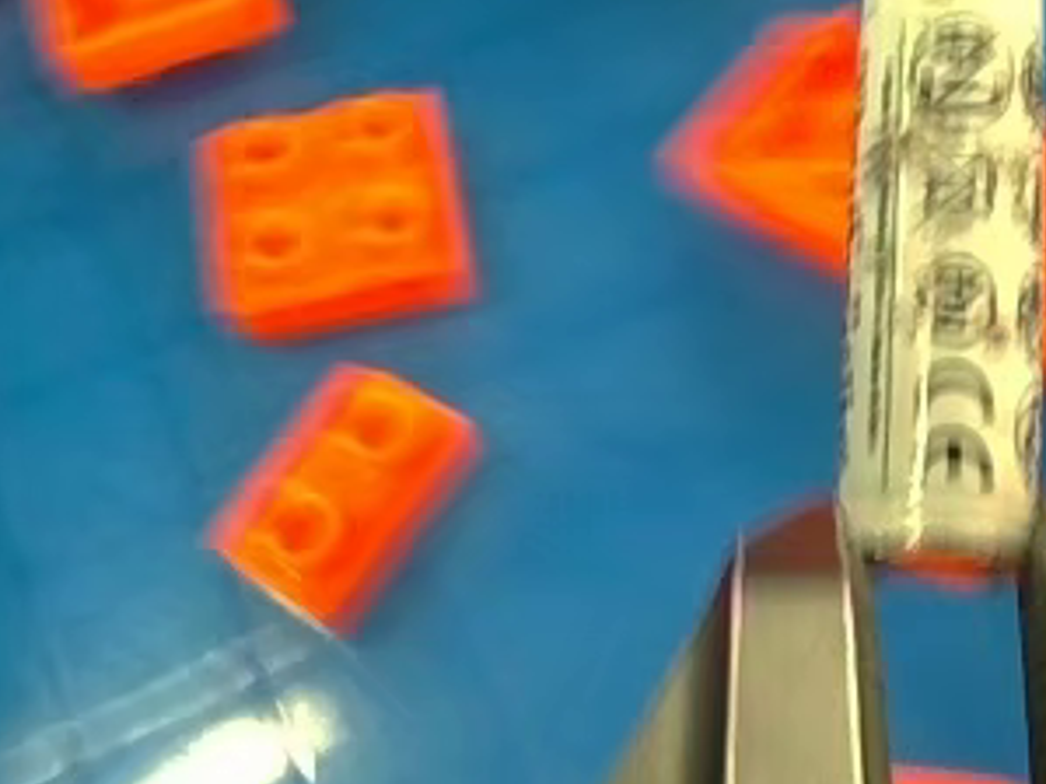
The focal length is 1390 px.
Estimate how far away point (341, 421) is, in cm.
18.4
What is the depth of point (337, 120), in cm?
20.4
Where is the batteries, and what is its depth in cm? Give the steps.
Position in the image: (942, 232)
Endpoints: (850, 238), (1042, 246)
Span in pixels = sqrt((1042 - 850)^2 + (246 - 238)^2) = 192 px
Real span ≈ 1.5 cm
Depth = focal length * real span / span in pixels = 1390 * 1.5 / 192 = 10.9 cm
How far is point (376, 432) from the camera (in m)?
0.186
